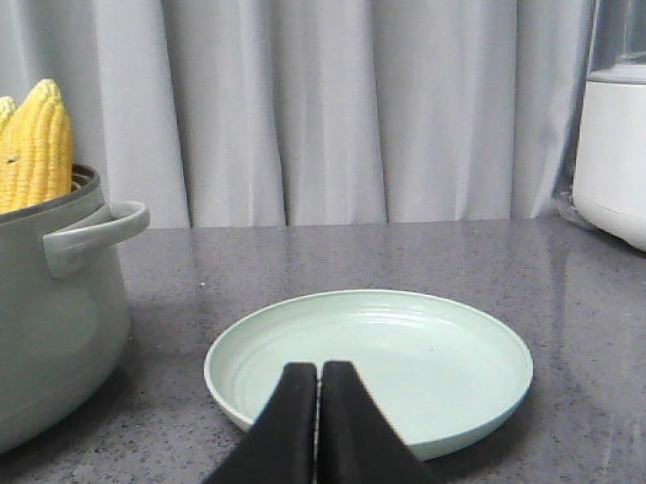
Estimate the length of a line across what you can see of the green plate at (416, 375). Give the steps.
True size ≈ 19.2 cm
Edge pixels: (213, 342), (526, 394)
Size in the image = √((526 − 213)² + (394 − 342)²) = 317 px
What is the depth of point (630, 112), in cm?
56.9
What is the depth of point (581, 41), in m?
0.683
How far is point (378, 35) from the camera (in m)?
0.701
